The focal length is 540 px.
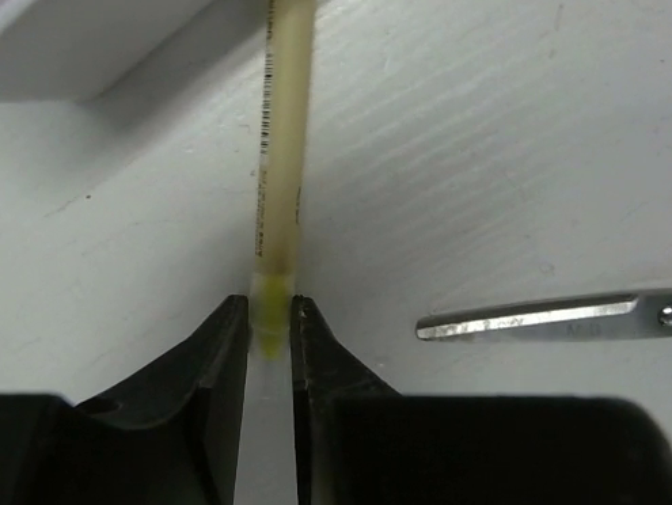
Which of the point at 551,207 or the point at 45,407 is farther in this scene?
the point at 551,207

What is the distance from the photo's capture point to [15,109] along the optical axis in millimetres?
134

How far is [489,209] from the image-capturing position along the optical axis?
0.15 m

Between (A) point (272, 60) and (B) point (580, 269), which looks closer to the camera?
(A) point (272, 60)

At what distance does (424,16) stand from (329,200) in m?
0.05

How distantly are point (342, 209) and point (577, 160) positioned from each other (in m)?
0.07

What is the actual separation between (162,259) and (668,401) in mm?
160

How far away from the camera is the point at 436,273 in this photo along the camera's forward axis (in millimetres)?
156

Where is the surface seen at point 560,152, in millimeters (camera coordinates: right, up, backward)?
(61, 27, -150)

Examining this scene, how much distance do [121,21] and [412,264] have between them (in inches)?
3.83

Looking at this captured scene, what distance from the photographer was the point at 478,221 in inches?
6.04

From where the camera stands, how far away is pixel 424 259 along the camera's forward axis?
15.5cm

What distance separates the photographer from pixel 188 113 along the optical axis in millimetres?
139

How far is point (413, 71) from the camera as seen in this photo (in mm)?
141

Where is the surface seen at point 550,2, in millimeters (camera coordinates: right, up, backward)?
(55, 64, -140)

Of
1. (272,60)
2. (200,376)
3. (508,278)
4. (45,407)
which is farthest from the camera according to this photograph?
(508,278)

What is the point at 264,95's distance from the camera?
139mm
